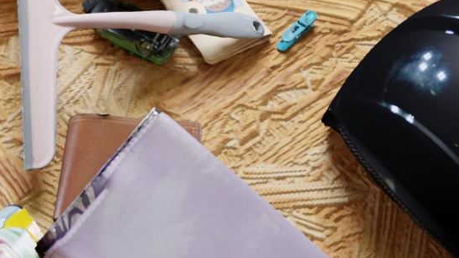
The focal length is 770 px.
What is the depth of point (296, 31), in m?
0.783
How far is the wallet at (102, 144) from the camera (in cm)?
67.4
